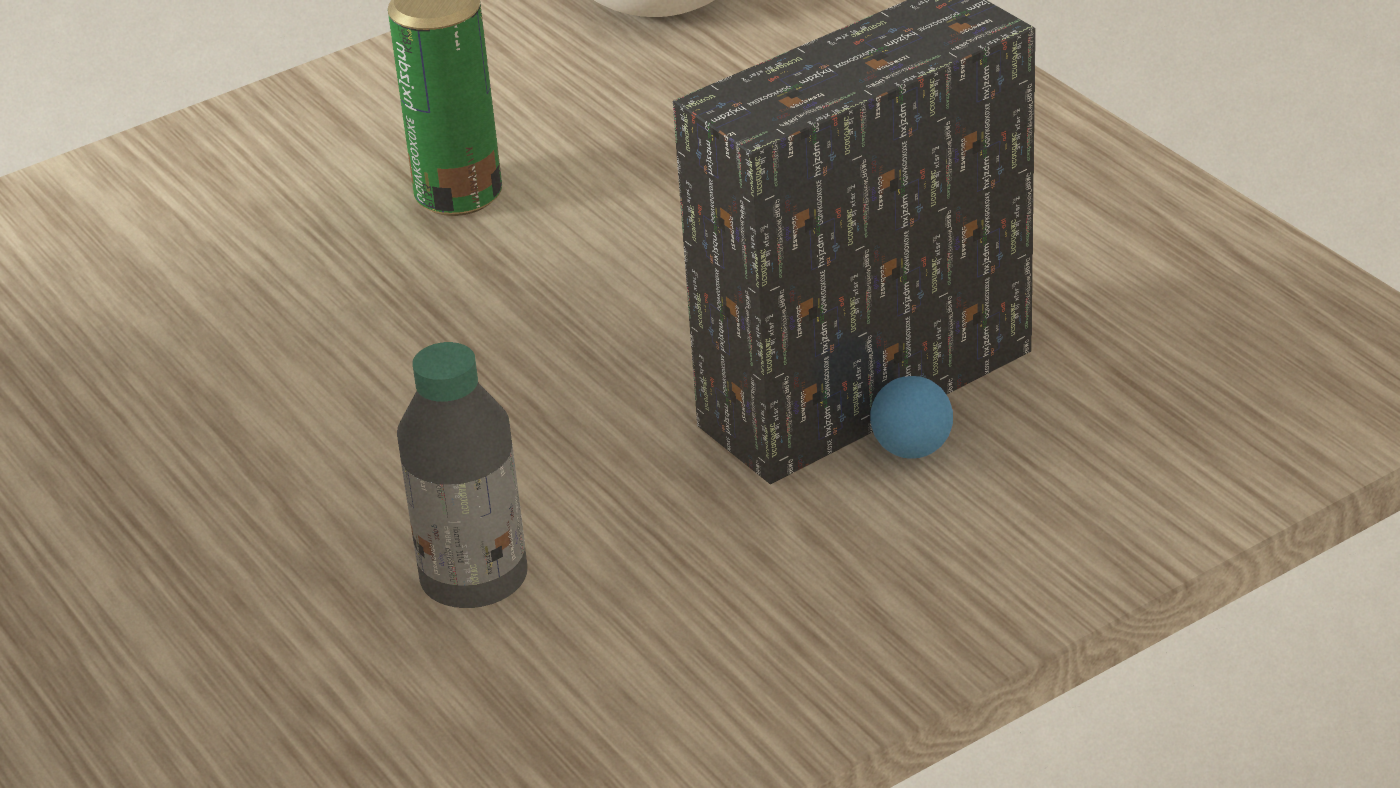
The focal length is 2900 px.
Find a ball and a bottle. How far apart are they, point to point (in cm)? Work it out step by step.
Ball: pixel (911, 417), depth ≈ 147.9 cm
Bottle: pixel (460, 483), depth ≈ 138.6 cm
Difference in the image plane ≈ 22.5 cm
Depth difference = 147.9 - 138.6 = 9.3 cm
Distance = √(difference in the image plane² + depth difference²) = √(22.5² + 9.3²) = 24.3 cm
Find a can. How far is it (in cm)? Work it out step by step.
Location: (446, 104)
Edges: (402, 110), (491, 100)
Apparent size = √((491 - 402)² + (110 - 100)²) = 90 px
Real size ≈ 5.1 cm
Distance = focal length × real size / apparent size = 2900 × 5.1 / 90 = 164.3 cm
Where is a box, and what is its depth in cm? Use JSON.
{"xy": [857, 224], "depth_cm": 144.1}
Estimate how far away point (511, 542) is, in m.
1.424
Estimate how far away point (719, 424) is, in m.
1.516
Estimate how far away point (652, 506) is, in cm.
148.8
